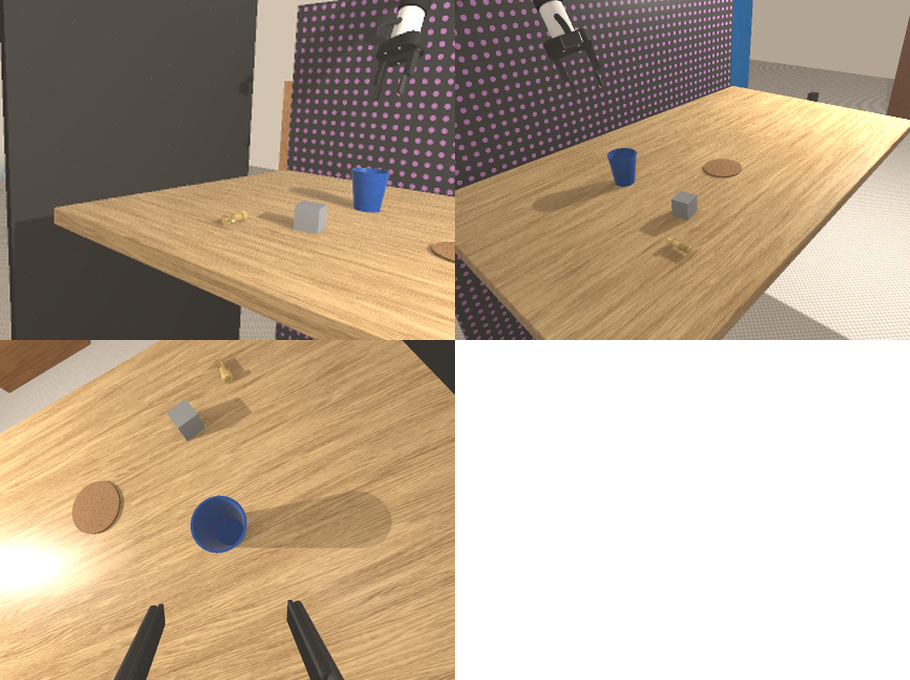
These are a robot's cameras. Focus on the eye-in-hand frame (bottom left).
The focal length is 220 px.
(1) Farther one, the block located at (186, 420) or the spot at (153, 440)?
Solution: It's the spot at (153, 440).
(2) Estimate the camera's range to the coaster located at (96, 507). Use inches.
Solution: About 15.1 inches from the camera.
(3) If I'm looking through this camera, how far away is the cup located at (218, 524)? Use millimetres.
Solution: 329 millimetres or so.
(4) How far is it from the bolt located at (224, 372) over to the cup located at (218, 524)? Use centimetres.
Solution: About 26.4 centimetres, straight-line.
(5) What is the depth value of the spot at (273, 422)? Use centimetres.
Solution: It's 35.2 centimetres away.
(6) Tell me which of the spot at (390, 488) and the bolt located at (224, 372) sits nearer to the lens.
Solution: The spot at (390, 488) sits closer.
